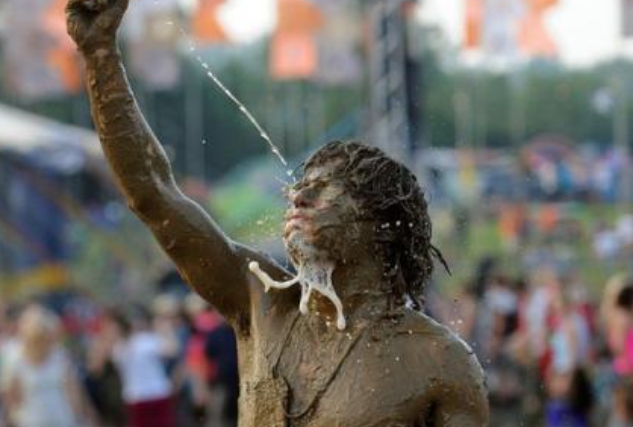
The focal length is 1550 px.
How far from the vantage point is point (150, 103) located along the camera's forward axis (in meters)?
39.1

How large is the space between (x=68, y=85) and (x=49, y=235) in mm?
3036

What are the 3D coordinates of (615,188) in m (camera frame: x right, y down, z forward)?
(4.71, -0.39, 24.55)

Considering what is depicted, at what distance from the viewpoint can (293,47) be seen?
2081 centimetres

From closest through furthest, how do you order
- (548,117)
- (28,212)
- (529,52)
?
(529,52)
(28,212)
(548,117)

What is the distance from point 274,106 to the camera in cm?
3814

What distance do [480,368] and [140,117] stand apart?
2.84 ft

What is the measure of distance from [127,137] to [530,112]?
35.3 meters

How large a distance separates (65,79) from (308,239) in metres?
19.4

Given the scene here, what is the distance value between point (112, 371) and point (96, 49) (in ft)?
34.1

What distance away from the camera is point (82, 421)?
11966 mm

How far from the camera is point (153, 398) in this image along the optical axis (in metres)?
12.9

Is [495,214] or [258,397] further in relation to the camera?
[495,214]

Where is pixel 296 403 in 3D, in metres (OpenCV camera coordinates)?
(-0.04, 0.37, 3.06)

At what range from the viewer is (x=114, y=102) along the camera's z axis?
3.16m

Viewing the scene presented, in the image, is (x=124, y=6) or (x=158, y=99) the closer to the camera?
(x=124, y=6)

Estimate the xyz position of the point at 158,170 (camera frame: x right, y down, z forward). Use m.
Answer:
(-0.33, -0.09, 3.22)

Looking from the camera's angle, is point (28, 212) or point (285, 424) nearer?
point (285, 424)

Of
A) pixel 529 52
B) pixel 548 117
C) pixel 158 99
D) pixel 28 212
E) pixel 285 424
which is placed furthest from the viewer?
pixel 158 99

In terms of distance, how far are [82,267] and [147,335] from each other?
1227 cm

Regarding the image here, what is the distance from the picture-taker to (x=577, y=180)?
24947 mm

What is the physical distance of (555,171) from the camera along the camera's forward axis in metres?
25.3

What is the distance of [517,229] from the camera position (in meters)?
19.1
